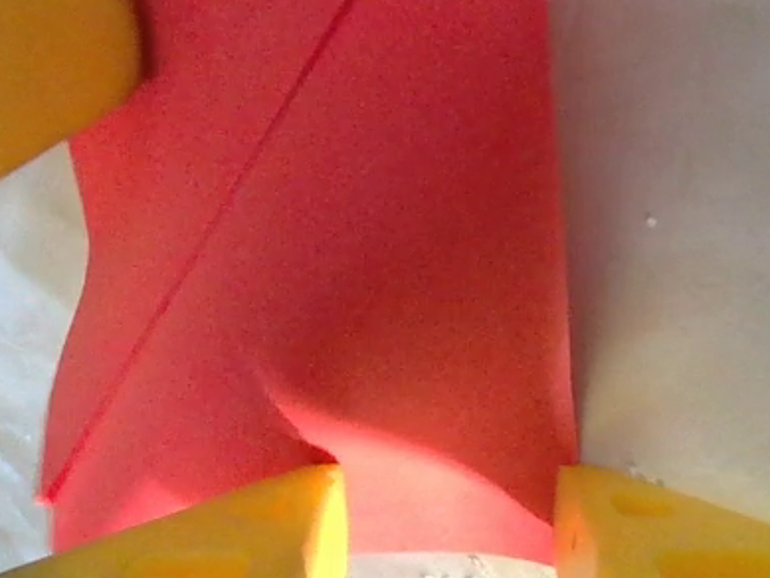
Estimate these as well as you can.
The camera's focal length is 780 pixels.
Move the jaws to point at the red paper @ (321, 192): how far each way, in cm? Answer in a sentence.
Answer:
You'd go 1.6 centimetres left and 3.1 centimetres up.
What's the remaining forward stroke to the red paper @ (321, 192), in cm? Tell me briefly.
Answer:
Close to 2.1 centimetres.
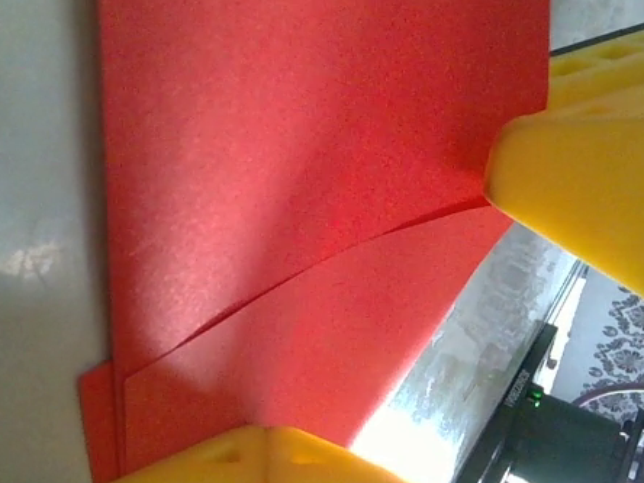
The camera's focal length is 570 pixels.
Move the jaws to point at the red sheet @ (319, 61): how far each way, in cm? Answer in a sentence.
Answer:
You'd go 0.7 centimetres right and 6.1 centimetres up.
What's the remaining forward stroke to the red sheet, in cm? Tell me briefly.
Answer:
Close to 0.9 centimetres.
